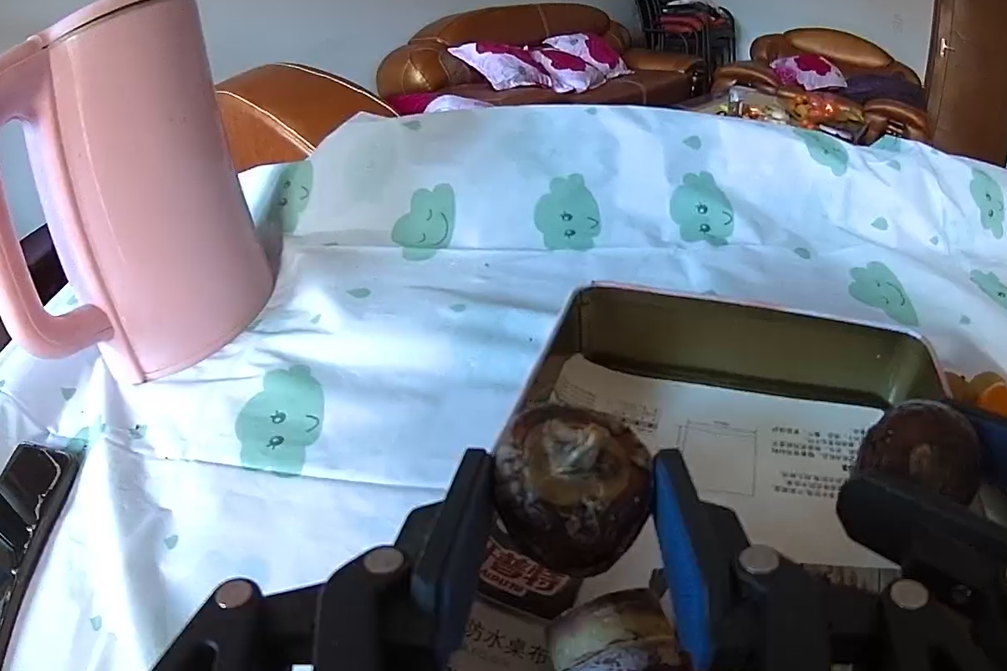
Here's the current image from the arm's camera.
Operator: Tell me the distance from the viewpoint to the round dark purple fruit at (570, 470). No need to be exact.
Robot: approximately 11 centimetres
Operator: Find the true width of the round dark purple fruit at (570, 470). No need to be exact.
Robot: approximately 3 centimetres
